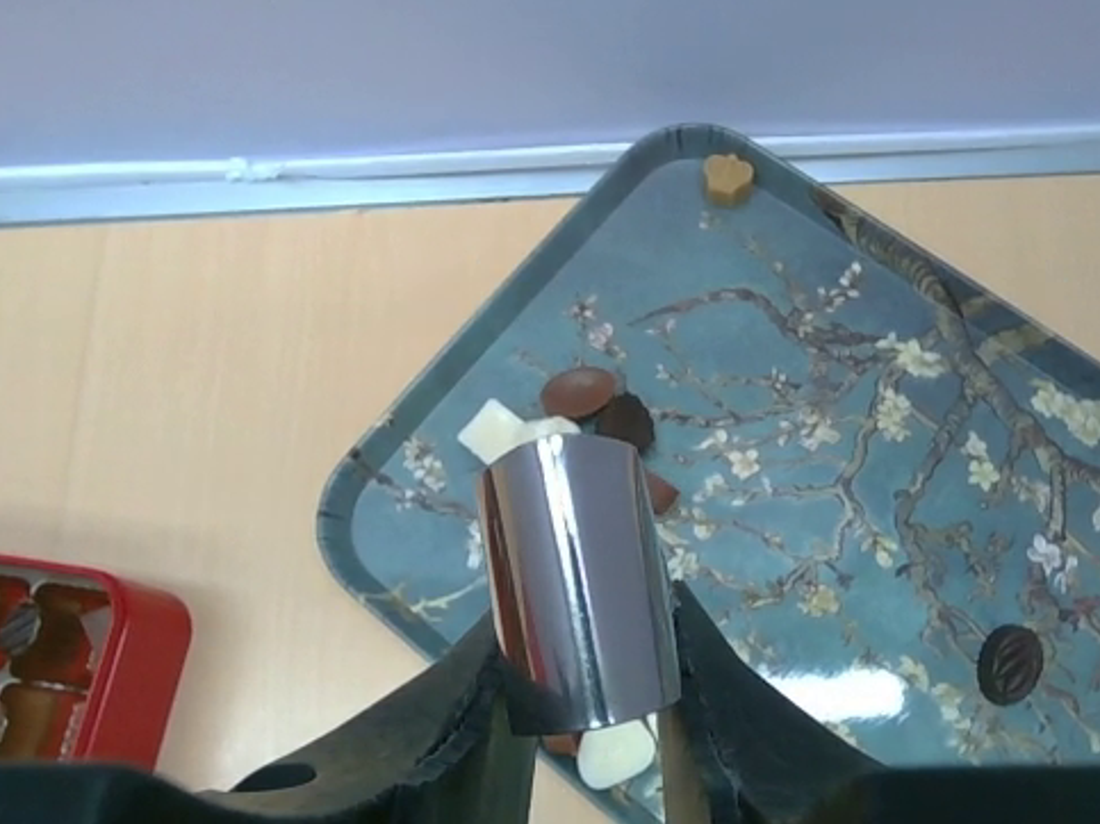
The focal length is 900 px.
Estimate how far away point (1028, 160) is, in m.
0.49
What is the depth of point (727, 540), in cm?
42.3
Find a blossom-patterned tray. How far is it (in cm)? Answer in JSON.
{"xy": [907, 470], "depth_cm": 43.0}
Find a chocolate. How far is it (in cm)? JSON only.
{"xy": [1007, 665], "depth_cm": 38.8}
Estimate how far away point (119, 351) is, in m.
0.47
